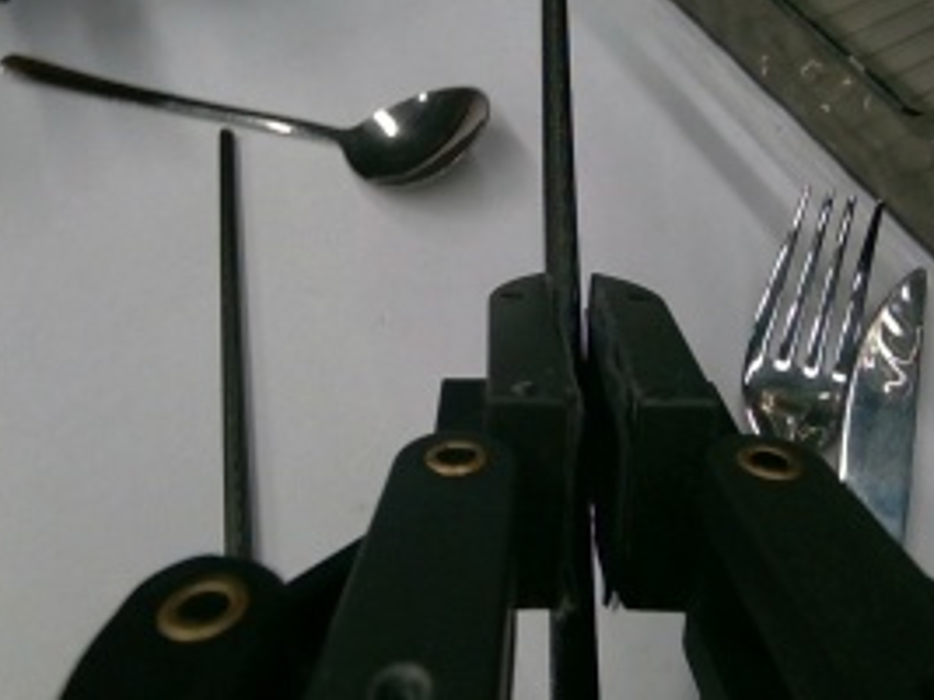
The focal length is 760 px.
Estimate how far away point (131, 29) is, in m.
0.273
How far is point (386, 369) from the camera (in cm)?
19.0
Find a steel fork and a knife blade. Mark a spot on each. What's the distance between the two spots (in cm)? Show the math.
Steel fork: at (799, 393), depth ≈ 17.2 cm
Knife blade: at (886, 386), depth ≈ 16.9 cm
Difference across the image ≈ 1.9 cm
Depth difference = 17.2 − 16.9 = 0.3 cm
Straight-line distance = √(difference across the image² + depth difference²) = √(1.9² + 0.3²) = 1.9 cm
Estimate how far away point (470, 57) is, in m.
0.247
